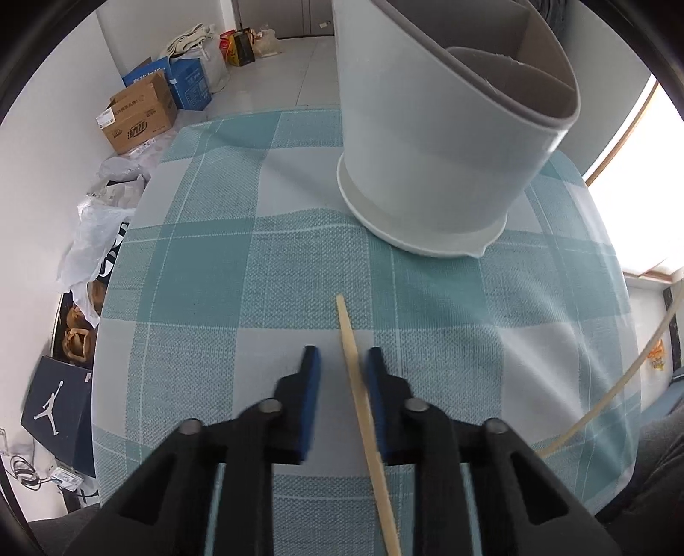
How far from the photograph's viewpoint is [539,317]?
0.133 meters

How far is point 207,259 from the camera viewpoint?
0.144 meters

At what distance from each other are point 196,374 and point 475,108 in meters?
0.163

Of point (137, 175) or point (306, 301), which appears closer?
point (306, 301)

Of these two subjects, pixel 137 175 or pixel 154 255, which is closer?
pixel 154 255

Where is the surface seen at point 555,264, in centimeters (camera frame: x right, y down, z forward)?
(16.0, -2.1, 14.8)

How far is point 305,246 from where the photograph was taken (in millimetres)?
148

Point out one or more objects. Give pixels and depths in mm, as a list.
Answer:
- teal checked tablecloth (205, 265): 142 mm
- chopstick (364, 419): 114 mm
- white utensil holder (432, 150): 79 mm

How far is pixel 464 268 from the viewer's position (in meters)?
0.144

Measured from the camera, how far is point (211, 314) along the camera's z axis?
0.132 metres

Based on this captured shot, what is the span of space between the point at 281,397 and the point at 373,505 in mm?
78

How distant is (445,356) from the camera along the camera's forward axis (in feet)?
0.412

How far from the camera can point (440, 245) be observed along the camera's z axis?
12.9cm

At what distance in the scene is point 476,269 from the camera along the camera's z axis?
0.144 meters

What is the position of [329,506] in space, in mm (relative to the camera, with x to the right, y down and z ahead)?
(-6, 104, 97)

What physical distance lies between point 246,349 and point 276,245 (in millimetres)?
61

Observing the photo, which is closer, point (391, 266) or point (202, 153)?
point (391, 266)

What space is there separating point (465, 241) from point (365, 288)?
6.0 centimetres
